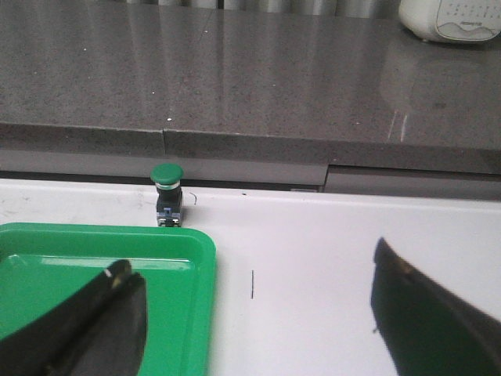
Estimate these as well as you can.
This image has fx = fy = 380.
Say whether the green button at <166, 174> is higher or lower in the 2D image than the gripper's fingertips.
higher
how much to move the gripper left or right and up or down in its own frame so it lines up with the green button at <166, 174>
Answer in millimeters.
102 millimeters to the left, 84 millimeters down
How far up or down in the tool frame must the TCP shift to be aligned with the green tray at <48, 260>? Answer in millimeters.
168 millimeters down
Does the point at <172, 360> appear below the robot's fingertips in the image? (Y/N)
Y
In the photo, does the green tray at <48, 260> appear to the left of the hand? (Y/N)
Y
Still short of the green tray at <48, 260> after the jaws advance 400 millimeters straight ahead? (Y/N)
N
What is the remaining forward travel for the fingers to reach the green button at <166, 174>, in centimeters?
33.0 centimeters
